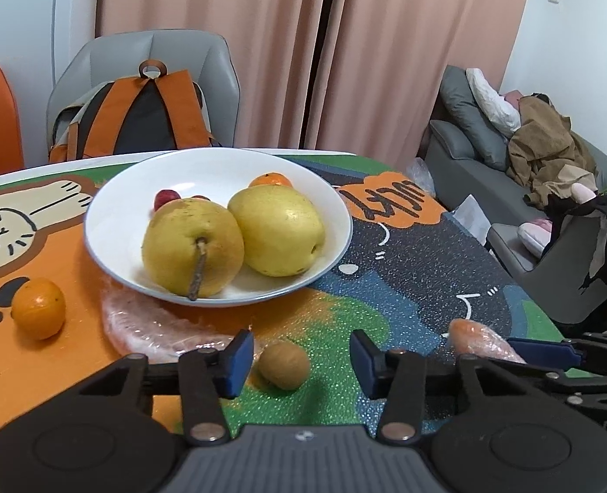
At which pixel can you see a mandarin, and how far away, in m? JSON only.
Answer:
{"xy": [38, 309], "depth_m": 0.146}

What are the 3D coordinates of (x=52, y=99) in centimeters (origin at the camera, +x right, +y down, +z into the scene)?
(-58.1, -34.9, 52.6)

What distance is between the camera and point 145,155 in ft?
1.26

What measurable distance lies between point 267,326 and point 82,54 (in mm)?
805

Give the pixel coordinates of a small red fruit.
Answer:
[165, 198]

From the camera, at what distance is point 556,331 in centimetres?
24.7

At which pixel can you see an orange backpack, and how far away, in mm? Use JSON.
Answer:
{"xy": [140, 112], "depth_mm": 561}

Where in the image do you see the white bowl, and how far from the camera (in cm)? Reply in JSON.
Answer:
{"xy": [123, 212], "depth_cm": 23.9}

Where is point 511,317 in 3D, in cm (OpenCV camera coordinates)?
(19.4, 6.5, 25.3)

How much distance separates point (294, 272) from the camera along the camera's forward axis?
21.1cm

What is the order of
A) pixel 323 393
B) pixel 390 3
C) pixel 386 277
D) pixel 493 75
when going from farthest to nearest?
pixel 493 75 → pixel 390 3 → pixel 386 277 → pixel 323 393

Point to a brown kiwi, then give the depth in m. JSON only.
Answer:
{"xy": [285, 366], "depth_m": 0.165}

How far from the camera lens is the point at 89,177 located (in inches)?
12.67

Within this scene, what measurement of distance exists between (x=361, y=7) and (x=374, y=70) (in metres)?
0.36

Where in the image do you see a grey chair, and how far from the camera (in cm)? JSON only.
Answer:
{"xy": [153, 51], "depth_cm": 63.5}

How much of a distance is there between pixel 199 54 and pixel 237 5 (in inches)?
28.95

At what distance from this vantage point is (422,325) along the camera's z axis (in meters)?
0.23

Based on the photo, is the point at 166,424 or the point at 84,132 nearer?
the point at 166,424

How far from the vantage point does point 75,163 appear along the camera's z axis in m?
0.34

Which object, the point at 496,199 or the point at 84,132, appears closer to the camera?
the point at 84,132

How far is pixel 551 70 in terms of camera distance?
5.452 feet

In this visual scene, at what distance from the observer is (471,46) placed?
1.61m

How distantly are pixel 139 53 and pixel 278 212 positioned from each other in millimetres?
728
